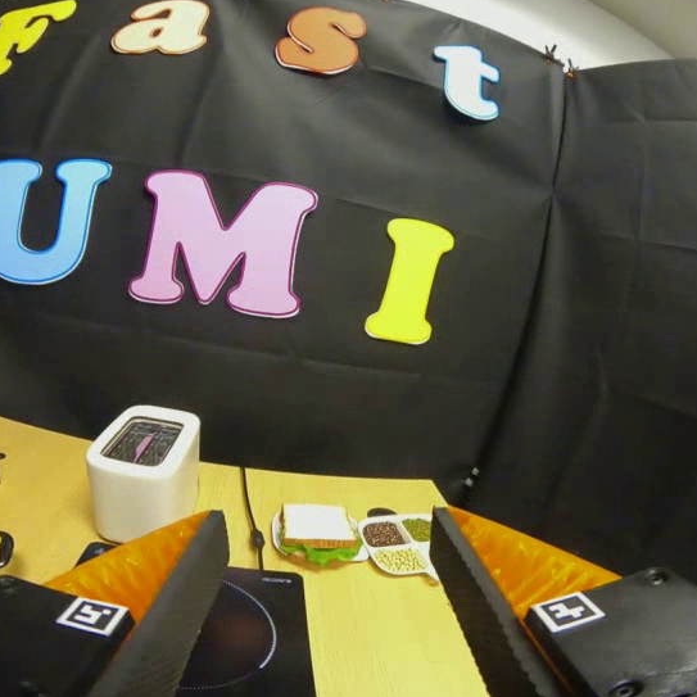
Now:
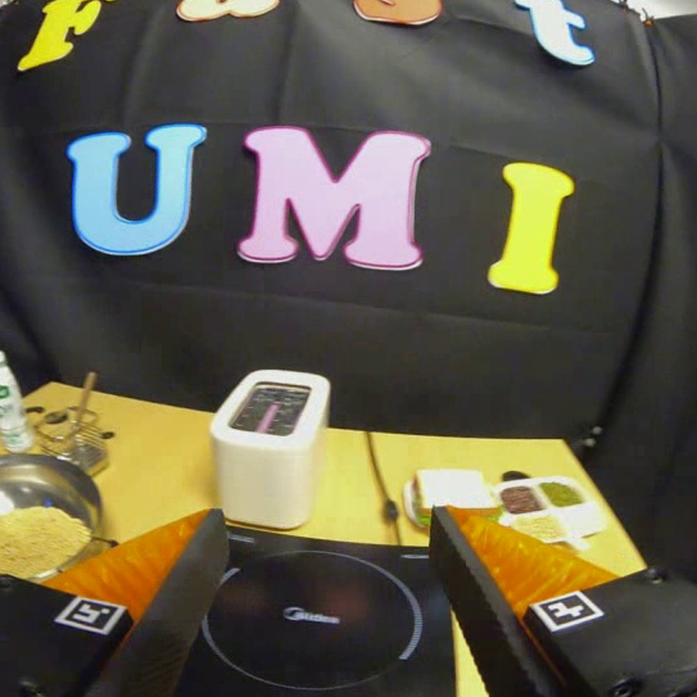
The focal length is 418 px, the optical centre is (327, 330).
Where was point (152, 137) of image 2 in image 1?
[62, 170]
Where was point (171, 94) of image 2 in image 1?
[87, 127]
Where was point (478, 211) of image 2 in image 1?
[358, 263]
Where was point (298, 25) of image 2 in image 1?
[218, 67]
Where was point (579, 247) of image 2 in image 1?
[456, 299]
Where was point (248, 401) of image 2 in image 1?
[123, 433]
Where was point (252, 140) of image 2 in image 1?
[152, 182]
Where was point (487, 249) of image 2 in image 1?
[364, 300]
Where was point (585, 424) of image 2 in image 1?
[463, 465]
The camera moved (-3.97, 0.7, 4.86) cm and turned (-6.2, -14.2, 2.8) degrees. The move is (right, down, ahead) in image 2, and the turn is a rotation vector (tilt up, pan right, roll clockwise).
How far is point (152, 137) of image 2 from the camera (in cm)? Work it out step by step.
In image 1: (62, 170)
Lens distortion: too large to triangulate
Estimated depth ≈ 74.2 cm
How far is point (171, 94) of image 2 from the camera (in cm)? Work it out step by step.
In image 1: (87, 127)
Lens distortion: too large to triangulate
Estimated depth ≈ 72.3 cm
